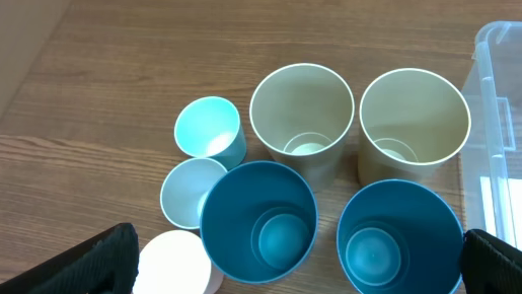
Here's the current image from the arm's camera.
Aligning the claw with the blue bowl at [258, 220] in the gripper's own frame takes 49 millimeters to the left and 188 millimeters down.
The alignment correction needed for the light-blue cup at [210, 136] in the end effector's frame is 119 millimeters to the left and 129 millimeters down.
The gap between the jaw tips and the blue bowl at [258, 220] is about 289 millimeters.
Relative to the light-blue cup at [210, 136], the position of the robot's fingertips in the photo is lower.
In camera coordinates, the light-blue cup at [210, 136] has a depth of 424 millimeters.
